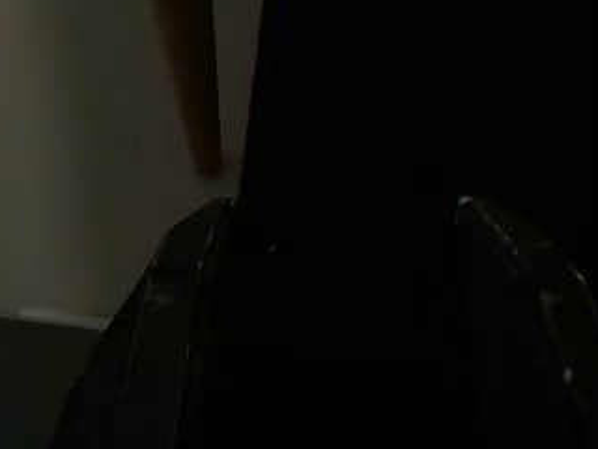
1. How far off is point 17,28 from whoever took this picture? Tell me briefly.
Close to 33.1 in.
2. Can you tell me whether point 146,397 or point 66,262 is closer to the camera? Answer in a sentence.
Point 146,397 is closest.
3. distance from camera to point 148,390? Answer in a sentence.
It's roughly 2.9 in from the lens.
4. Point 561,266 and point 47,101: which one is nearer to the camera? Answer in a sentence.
That's point 561,266.
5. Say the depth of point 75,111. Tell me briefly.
Approximately 32.2 in.
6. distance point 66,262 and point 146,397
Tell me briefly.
Straight line: 29.8 in.
